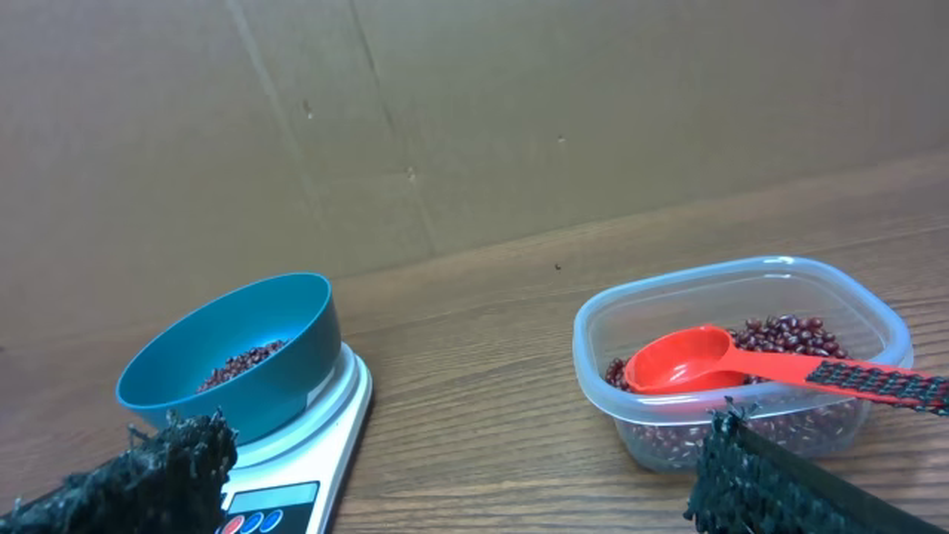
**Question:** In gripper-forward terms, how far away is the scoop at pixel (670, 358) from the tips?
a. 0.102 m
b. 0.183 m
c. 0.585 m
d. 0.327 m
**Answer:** b.

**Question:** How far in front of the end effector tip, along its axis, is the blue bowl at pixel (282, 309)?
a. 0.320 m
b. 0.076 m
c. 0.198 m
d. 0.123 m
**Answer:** a.

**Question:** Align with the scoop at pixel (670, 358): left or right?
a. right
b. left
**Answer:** a.

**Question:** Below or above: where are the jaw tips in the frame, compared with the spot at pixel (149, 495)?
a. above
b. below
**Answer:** a.

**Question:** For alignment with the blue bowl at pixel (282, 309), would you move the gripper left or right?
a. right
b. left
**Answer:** b.

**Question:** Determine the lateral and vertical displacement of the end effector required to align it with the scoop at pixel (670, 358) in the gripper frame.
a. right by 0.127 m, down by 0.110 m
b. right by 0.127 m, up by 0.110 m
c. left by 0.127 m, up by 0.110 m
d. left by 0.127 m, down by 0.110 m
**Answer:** a.

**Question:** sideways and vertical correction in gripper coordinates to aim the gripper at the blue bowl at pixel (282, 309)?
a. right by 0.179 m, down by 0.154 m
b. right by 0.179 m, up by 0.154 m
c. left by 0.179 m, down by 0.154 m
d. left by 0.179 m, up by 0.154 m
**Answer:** c.

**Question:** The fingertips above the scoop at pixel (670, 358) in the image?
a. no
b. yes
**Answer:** a.

